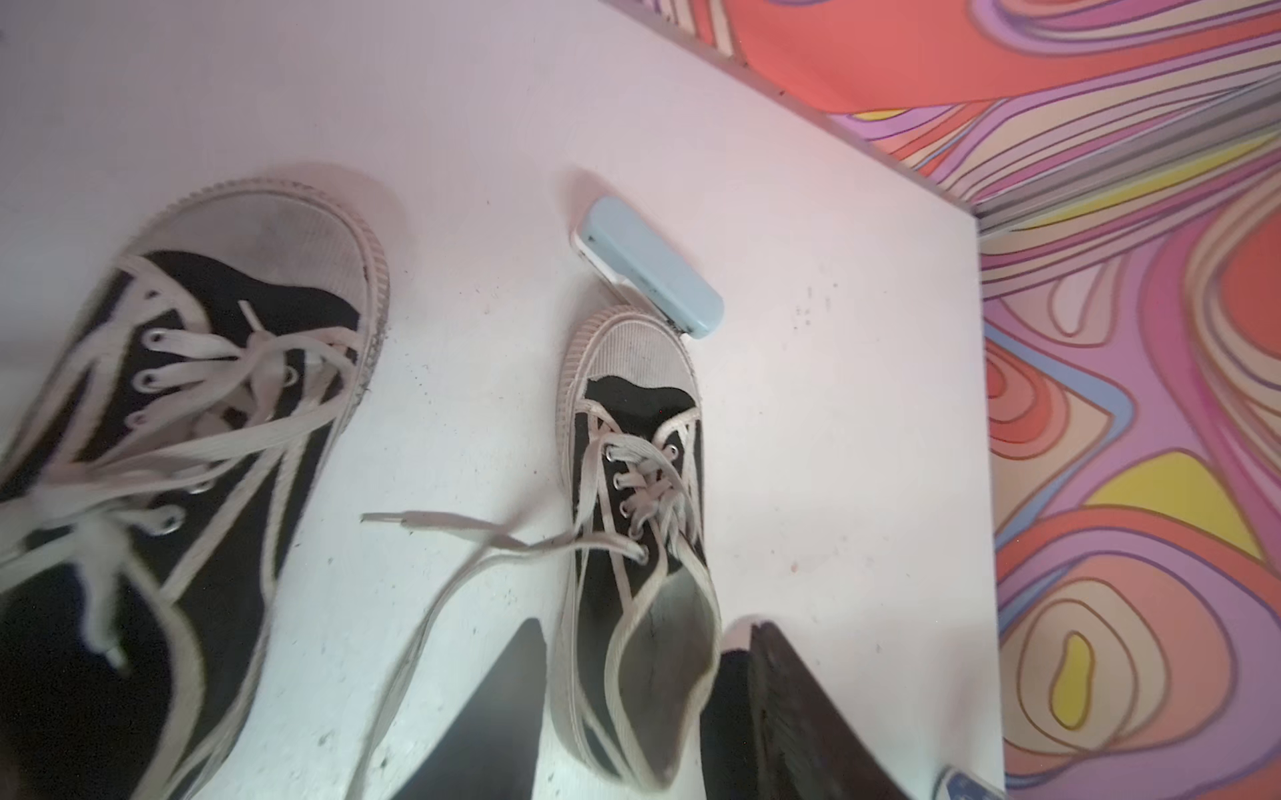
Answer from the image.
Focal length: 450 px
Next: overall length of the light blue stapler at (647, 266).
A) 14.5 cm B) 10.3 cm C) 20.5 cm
B
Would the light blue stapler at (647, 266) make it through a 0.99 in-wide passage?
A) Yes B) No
B
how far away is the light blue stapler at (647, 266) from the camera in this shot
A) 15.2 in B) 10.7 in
B
